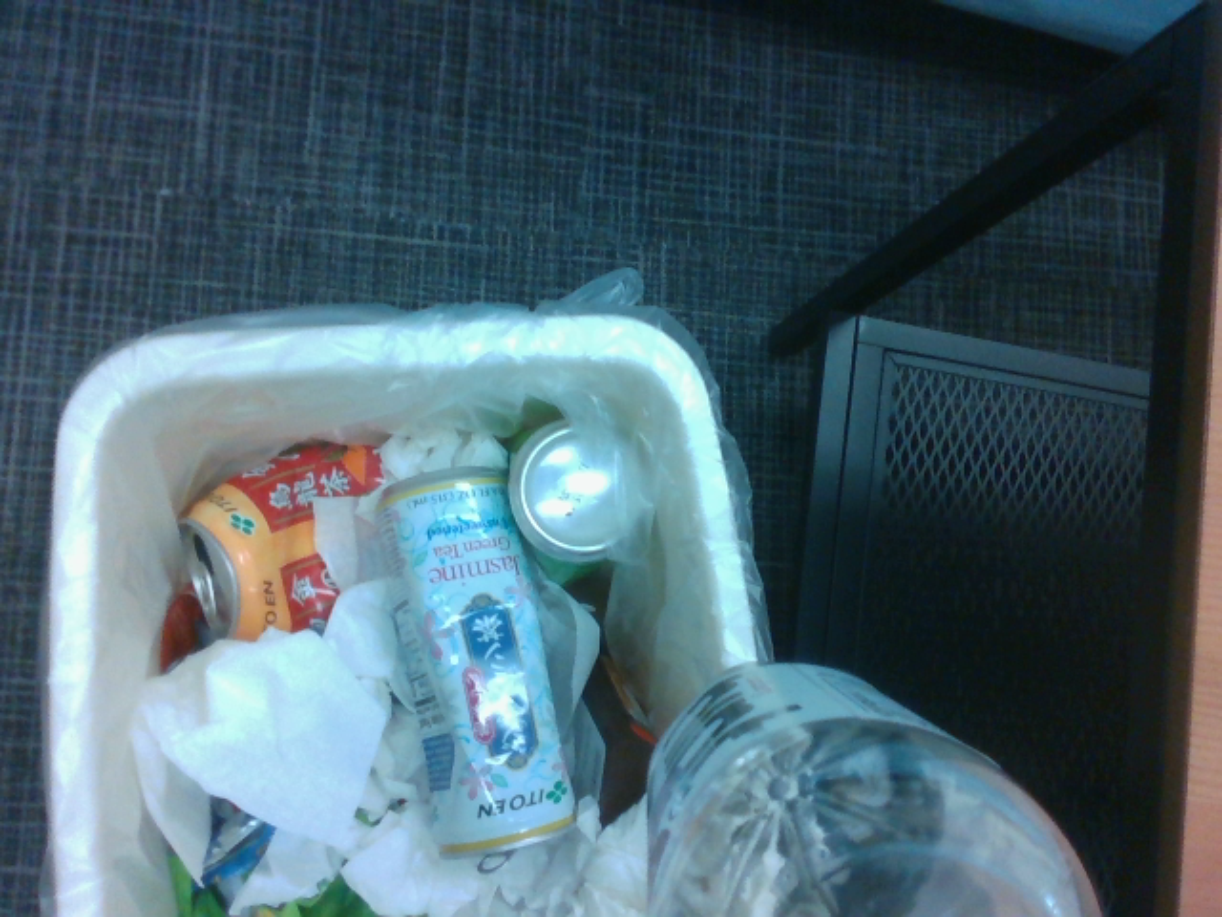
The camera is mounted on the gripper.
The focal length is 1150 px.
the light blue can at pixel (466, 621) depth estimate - 47 centimetres
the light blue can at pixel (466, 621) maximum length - 15 centimetres
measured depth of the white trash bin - 42 centimetres
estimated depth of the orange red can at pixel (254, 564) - 48 centimetres
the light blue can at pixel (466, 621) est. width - 6 centimetres
